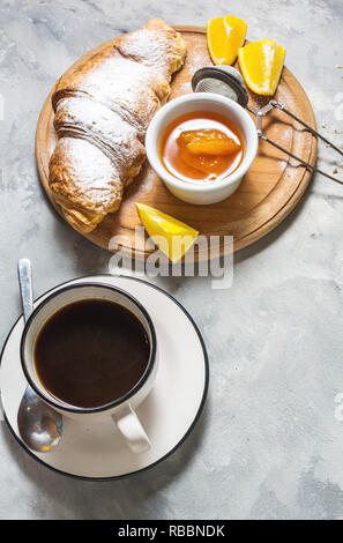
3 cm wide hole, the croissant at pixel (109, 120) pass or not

No.

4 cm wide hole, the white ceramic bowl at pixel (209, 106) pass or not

No.

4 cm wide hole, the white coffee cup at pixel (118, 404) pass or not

No.

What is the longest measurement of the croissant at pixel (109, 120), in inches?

Approximately 6.3 in.

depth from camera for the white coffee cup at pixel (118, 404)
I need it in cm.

About 58.8 cm from the camera.

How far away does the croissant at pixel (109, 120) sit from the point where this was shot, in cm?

Somewhere near 69.3 cm.

